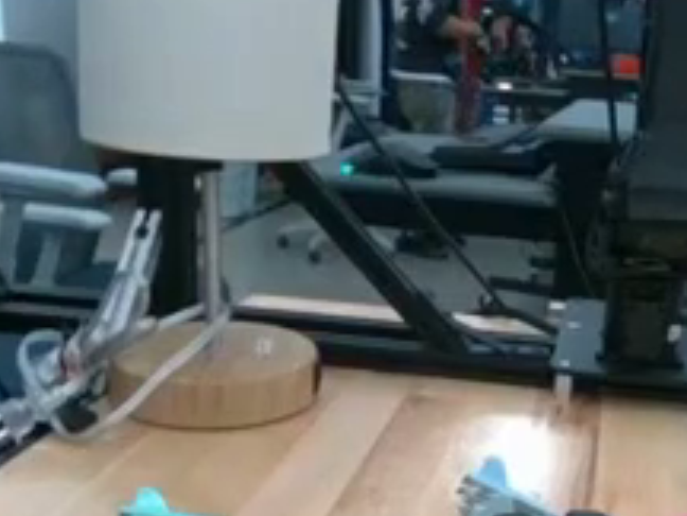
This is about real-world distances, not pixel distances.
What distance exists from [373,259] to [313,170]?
0.253 ft

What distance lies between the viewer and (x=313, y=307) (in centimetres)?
87.3

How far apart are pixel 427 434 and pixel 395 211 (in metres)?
0.69

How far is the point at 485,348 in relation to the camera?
0.78 metres

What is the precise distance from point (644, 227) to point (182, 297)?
33.0cm

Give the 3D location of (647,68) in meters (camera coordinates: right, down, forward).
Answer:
(0.206, -0.127, 0.698)

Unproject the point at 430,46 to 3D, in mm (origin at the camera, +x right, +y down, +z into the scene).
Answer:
(448, -1028, 5219)

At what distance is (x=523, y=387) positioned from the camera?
753 mm

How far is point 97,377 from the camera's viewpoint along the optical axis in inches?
26.90

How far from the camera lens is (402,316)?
77.7 centimetres

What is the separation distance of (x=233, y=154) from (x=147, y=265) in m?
0.16

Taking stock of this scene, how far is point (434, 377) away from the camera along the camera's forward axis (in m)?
0.77

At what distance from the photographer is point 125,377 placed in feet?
2.22

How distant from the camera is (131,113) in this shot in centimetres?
62.7

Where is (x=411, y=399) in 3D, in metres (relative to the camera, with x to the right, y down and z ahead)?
(0.049, 0.100, 0.719)

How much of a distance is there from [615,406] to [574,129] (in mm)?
644

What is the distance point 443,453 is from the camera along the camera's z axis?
24.75 inches
